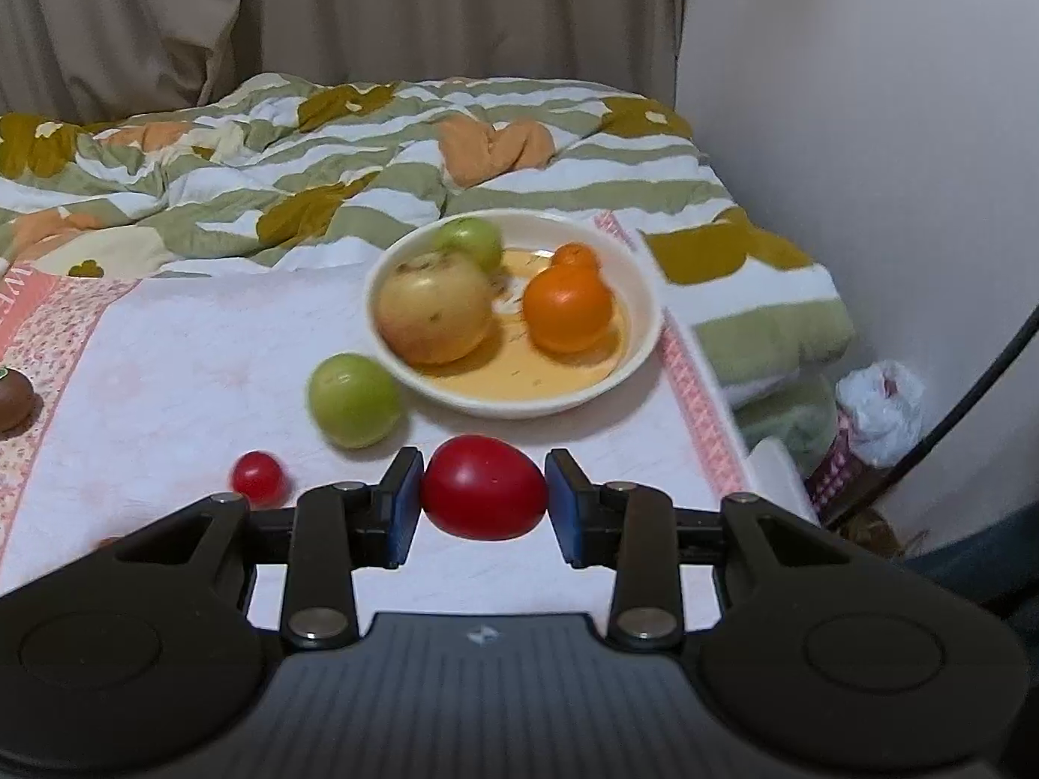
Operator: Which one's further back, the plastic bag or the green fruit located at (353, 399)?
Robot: the plastic bag
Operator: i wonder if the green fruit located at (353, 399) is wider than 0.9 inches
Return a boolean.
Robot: true
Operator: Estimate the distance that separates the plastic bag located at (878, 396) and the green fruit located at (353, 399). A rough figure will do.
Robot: 29 inches
